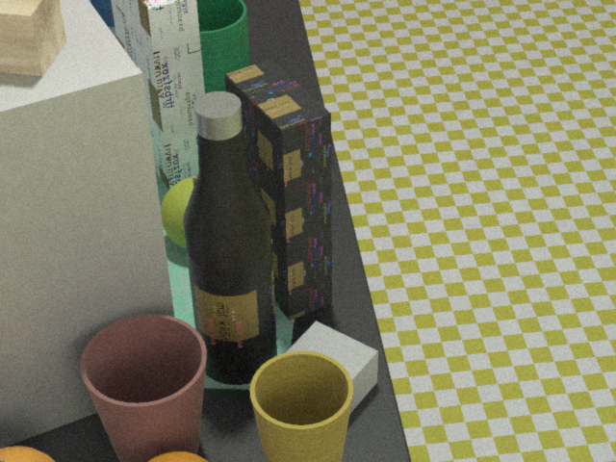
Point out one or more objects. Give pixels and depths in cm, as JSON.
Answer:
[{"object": "cup", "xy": [147, 374], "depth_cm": 80.1}]

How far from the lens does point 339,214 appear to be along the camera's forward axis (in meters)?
0.99

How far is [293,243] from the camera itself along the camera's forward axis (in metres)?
0.84

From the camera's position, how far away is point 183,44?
0.93 m

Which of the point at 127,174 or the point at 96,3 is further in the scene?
the point at 96,3

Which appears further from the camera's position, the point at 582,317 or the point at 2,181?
the point at 582,317

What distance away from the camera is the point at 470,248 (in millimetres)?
2030

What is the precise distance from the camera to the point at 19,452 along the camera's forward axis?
72.4cm

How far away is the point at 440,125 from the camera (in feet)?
7.61

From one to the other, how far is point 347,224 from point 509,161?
1298 mm

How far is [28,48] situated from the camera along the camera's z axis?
2.166ft

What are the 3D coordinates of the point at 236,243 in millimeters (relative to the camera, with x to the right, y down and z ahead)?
(-48, 8, 755)

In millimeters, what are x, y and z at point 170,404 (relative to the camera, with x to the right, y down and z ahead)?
(-87, 111, 722)

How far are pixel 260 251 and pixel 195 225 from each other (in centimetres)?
4.8

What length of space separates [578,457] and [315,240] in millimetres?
966

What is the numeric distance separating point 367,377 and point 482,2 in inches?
79.45

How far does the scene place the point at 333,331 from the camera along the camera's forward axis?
0.84 meters

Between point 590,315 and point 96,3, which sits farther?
point 590,315
